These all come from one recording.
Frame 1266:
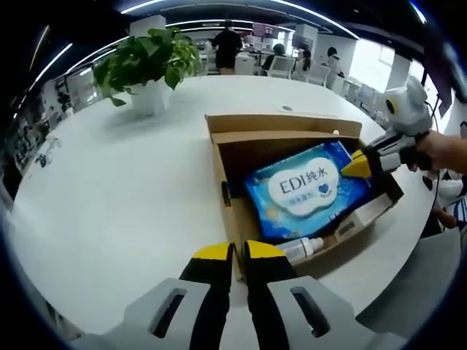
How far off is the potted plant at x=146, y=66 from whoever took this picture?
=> The camera is 0.275 meters from the potted plant at x=146, y=66.
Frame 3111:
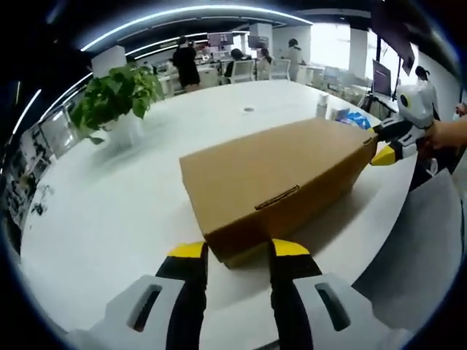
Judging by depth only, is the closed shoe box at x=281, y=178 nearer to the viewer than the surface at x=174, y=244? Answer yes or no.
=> Yes
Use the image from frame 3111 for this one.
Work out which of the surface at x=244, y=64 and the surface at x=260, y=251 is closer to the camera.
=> The closer one is the surface at x=260, y=251.
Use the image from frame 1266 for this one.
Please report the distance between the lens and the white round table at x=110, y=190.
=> 0.227 meters, roughly.
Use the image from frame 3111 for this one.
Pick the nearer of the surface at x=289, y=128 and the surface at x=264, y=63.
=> The surface at x=289, y=128 is closest.
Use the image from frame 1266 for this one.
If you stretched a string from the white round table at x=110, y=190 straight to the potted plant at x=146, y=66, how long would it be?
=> About 0.322 meters.
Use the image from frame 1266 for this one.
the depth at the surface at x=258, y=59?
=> The camera is 2.517 meters from the surface at x=258, y=59.
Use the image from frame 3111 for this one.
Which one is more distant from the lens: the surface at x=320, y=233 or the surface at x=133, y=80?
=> My answer is the surface at x=133, y=80.
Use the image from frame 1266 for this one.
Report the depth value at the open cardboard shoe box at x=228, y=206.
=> The open cardboard shoe box at x=228, y=206 sits about 0.135 meters away.
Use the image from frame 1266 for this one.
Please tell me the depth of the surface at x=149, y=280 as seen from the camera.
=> Its depth is about 0.141 meters.
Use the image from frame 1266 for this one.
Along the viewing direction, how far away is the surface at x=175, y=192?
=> Its depth is about 0.243 meters.
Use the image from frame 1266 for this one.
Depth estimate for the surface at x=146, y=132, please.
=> 0.362 meters or so.
